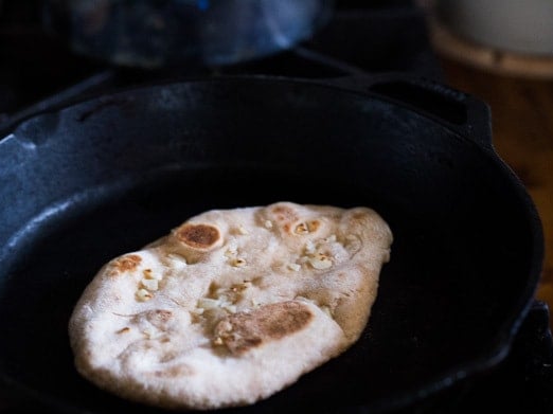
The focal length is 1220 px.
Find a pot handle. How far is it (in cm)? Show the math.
Location: (433, 102)
Edges: (342, 77), (492, 125)
Size in the image = √((492 − 342)² + (125 − 77)²) = 157 px
True size ≈ 8.5 cm
Distance = focal length × true size / size in the image = 1220 × 8.5 / 157 = 66.1 cm
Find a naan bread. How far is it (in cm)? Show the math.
Location: (231, 304)
Edges: (75, 358), (390, 244)
Size in the image = √((390 − 75)² + (358 − 244)²) = 335 px
True size ≈ 15.8 cm
Distance = focal length × true size / size in the image = 1220 × 15.8 / 335 = 57.5 cm
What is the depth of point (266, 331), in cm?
55.3
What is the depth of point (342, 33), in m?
0.875
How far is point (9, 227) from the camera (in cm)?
65.3
